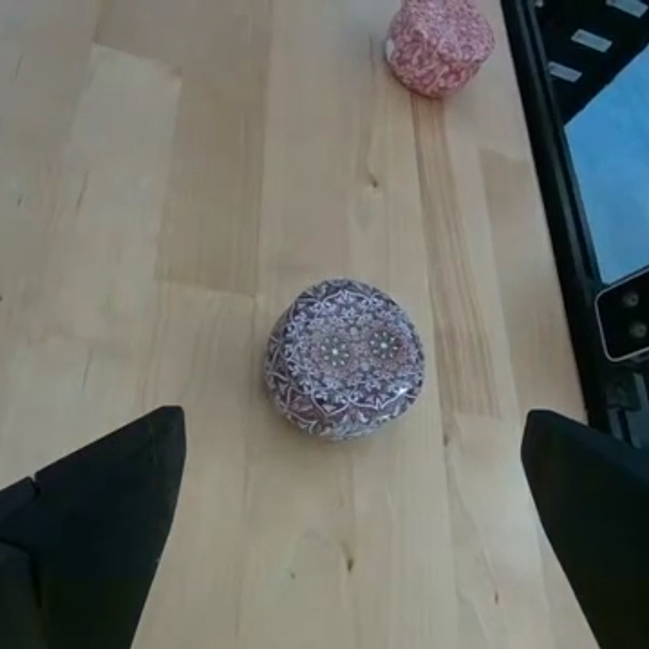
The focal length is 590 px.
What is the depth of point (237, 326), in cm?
26.6
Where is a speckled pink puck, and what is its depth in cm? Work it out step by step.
Location: (440, 44)
Opposite edges: (385, 48), (492, 48)
Apparent span = 492 - 385 = 107 px
Actual span ≈ 6.5 cm
Depth = focal length * actual span / apparent span = 590 * 6.5 / 107 = 35.8 cm
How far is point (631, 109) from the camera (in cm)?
214.5
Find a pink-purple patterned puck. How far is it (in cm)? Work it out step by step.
Location: (342, 360)
Opposite edges: (287, 417), (398, 306)
Apparent span = sqrt((398 - 287)^2 + (417 - 306)^2) = 157 px
Actual span ≈ 6.7 cm
Depth = focal length * actual span / apparent span = 590 * 6.7 / 157 = 25.2 cm
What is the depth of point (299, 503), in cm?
24.2
